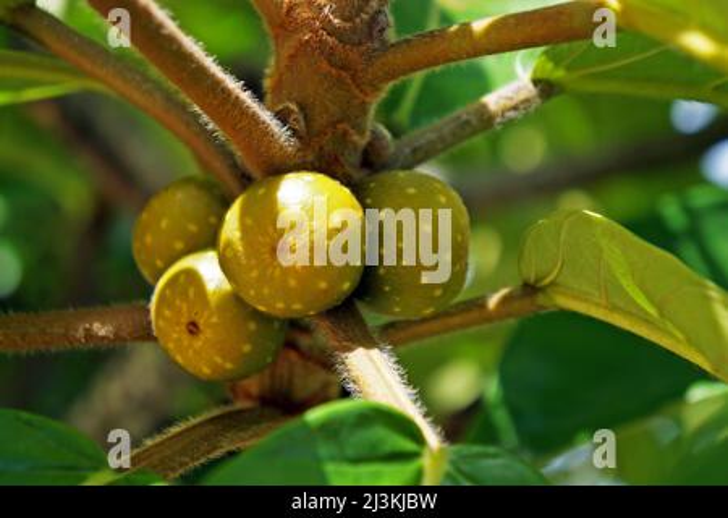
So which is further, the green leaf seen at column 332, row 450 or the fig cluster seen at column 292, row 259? fig cluster
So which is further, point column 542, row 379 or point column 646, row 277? point column 542, row 379
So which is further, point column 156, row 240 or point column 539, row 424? point column 539, row 424
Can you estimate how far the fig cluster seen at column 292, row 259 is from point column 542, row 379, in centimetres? 11
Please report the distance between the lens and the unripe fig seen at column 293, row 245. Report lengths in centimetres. 28
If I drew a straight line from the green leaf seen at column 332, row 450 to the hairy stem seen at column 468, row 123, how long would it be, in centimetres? 9
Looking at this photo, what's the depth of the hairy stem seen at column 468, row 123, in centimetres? 32
